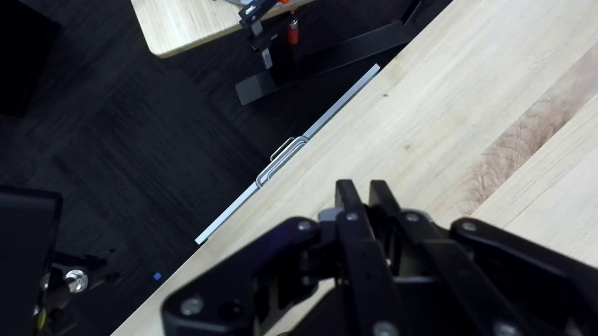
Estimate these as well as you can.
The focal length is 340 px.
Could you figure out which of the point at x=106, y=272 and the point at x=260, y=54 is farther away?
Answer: the point at x=260, y=54
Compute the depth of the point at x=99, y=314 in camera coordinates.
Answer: Somewhere near 130.9 cm.
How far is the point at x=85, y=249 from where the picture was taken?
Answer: The depth is 131.4 cm.
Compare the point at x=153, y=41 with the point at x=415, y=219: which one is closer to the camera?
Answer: The point at x=415, y=219 is in front.
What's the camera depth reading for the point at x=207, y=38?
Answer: 55.9 cm, roughly.
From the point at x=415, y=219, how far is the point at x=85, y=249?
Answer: About 149.8 cm, straight-line.
